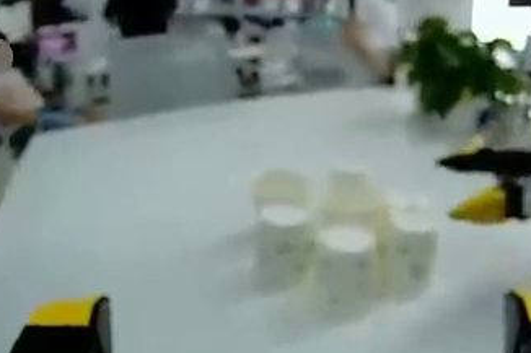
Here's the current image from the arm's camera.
To fit around the cup located at (346, 254), the fingers should spread 58 mm.
The Euclidean distance from the cup located at (346, 254) to the green potted plant located at (453, 69) measures 623 mm.
Between the green potted plant located at (453, 69) and the cup located at (346, 254), the greater distance from the camera belongs to the green potted plant.
